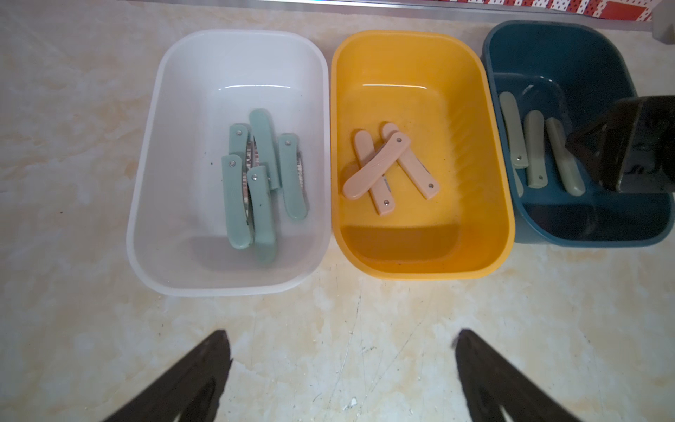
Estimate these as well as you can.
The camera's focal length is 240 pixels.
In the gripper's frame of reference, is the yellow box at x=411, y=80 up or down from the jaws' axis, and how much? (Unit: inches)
3.5 in up

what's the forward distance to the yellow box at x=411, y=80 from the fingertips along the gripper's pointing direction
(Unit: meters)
0.282 m

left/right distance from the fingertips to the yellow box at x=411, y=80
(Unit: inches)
3.7 in to the right

